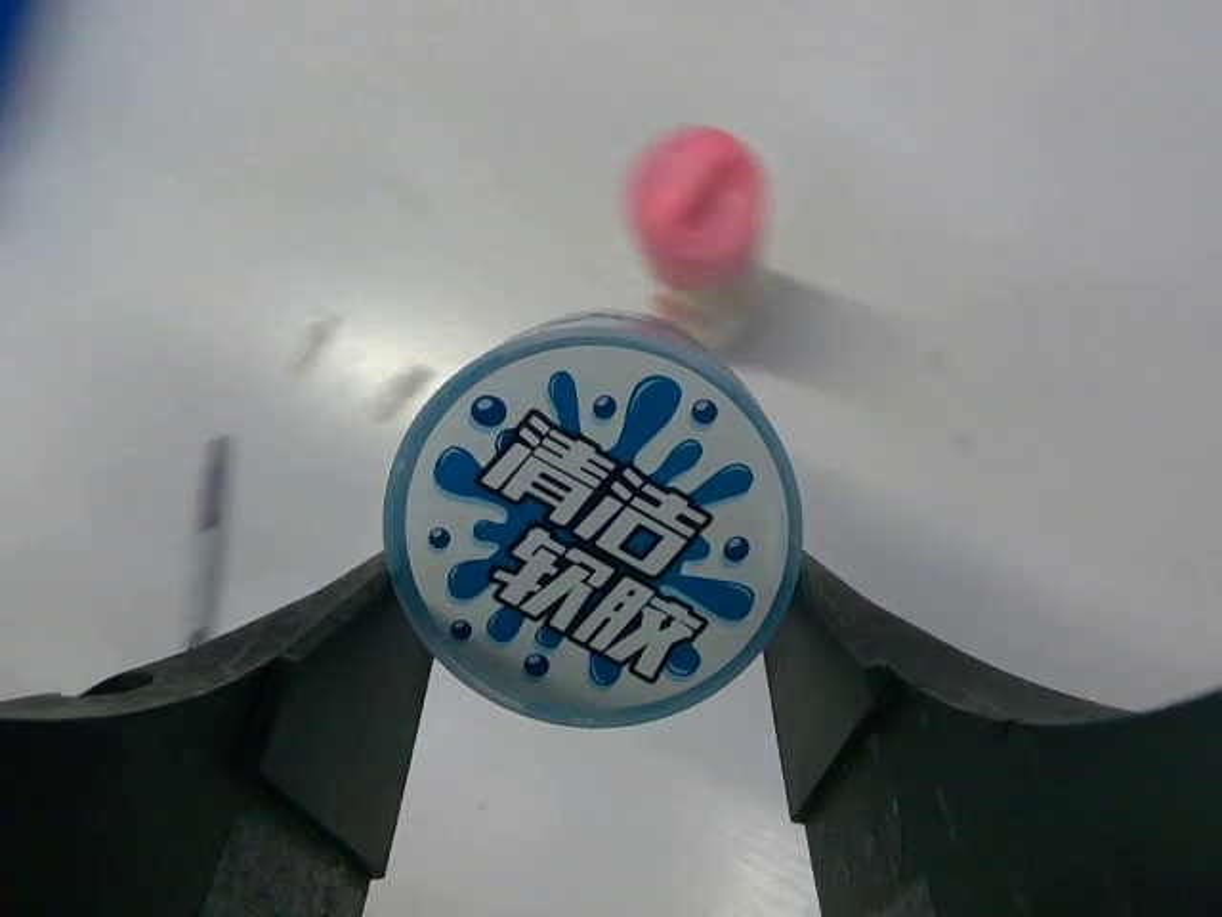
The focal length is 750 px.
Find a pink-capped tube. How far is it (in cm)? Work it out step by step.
Position in the image: (697, 186)
Endpoints: (636, 237), (760, 237)
Size in the image = 760 - 636 = 124 px
Actual size ≈ 3.7 cm
Distance from the camera = focal length · actual size / size in the image = 750 · 3.7 / 124 = 22.4 cm
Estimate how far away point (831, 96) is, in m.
0.343
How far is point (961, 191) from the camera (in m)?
0.331
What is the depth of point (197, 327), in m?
0.377
